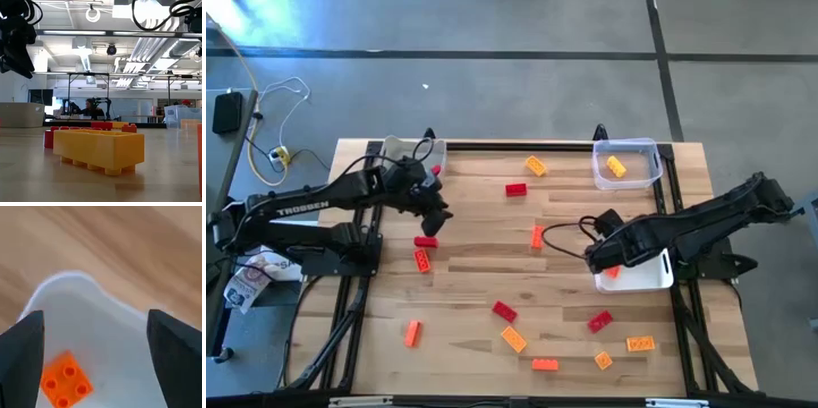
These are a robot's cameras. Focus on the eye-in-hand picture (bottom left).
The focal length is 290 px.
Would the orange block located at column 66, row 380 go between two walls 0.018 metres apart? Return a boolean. False
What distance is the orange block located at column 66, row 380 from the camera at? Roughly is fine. About 21 centimetres.
